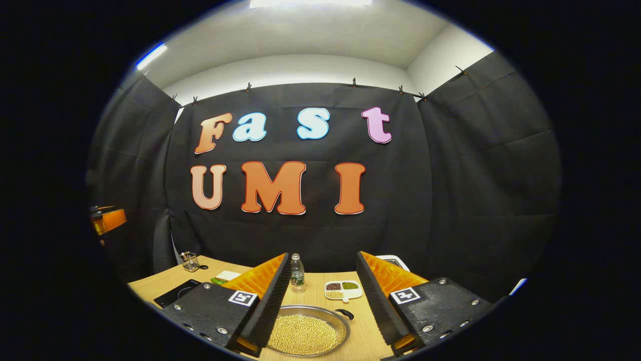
1. In three-dimensional space, how far apart are the point at (x=287, y=120) and the point at (x=273, y=253)? Answer in centimetres. Tell me briefly.
Around 87 centimeters, point to point.
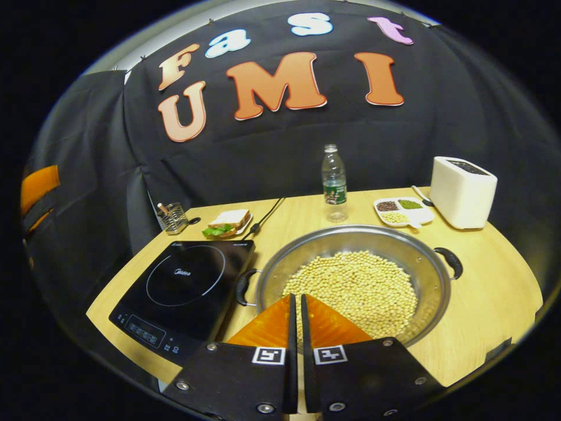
2. In three-dimensional space, how far apart are the wide steel two-handled pot at (x=354, y=280) and the white divided dish at (x=403, y=210)? Answer in centimetres. Tell me briefly.
Around 29 centimeters, point to point.
